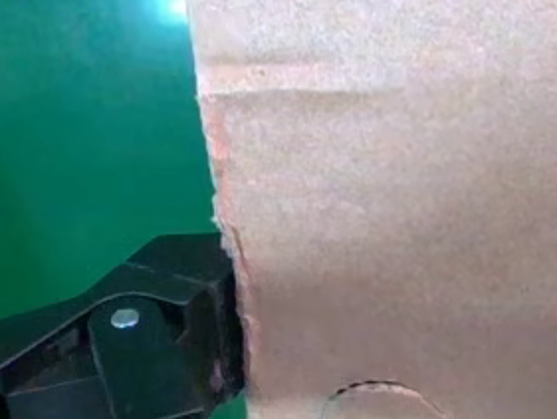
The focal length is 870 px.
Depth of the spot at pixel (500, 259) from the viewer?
approximately 0.125 metres
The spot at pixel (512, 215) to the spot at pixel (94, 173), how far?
approximately 1.583 metres
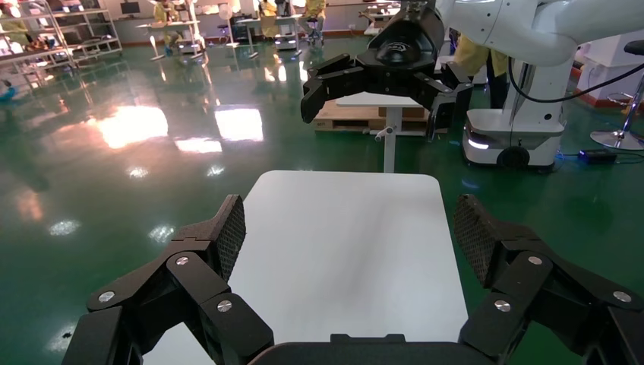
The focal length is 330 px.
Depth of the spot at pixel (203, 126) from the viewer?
approximately 3.041 metres
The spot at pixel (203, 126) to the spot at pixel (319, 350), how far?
approximately 3.221 metres
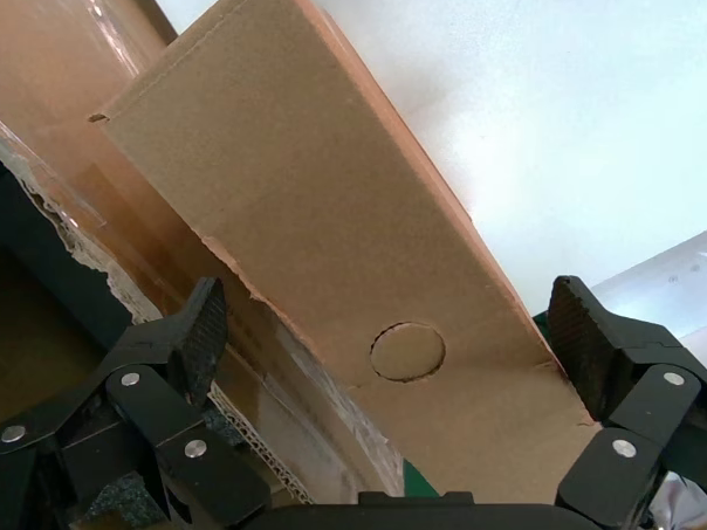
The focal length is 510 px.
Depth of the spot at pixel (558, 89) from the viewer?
approximately 0.352 metres
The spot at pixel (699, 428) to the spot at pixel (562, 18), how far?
approximately 0.309 metres
